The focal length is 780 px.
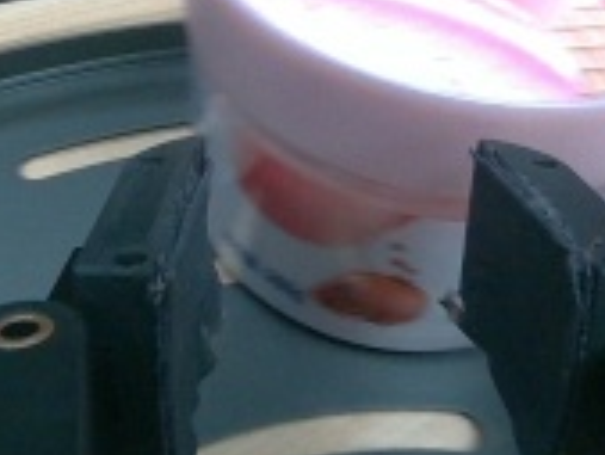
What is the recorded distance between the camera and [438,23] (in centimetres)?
11.3

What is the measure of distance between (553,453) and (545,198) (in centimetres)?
2.6

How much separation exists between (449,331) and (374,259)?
2.8cm

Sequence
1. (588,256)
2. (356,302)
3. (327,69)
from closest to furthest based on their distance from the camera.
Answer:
1. (588,256)
2. (327,69)
3. (356,302)

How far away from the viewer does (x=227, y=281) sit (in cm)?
16.6

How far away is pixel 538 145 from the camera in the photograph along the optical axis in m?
0.110

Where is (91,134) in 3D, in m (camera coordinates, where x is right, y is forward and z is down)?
(-0.052, 0.187, -0.023)

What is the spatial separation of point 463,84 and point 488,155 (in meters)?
0.011

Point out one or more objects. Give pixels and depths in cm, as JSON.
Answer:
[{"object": "pink cup", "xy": [460, 19], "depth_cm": 11.4}]

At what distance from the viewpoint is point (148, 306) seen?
0.075 m

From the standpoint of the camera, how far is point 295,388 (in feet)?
0.503

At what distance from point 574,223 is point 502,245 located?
0.011 metres

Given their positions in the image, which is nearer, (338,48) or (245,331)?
(338,48)

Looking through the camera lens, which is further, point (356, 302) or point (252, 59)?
point (356, 302)

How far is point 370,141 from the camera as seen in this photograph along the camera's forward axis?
4.39 inches

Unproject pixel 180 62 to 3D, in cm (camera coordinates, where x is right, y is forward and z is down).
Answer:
(-3.2, 20.1, -4.3)

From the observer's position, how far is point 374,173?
0.116 m

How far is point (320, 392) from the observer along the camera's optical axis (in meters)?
0.153
